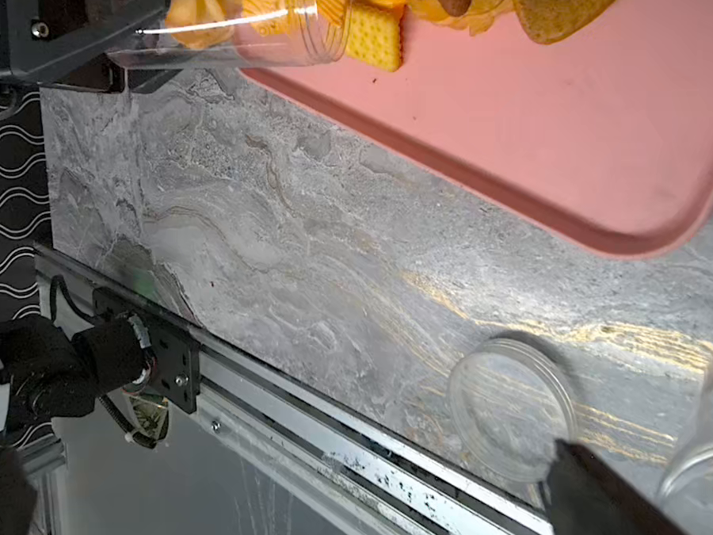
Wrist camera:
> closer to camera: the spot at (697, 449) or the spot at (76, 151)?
the spot at (697, 449)
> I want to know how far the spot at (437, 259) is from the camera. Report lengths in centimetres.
about 32.0 centimeters
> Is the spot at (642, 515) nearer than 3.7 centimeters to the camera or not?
nope
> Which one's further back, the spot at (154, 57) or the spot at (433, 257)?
the spot at (433, 257)
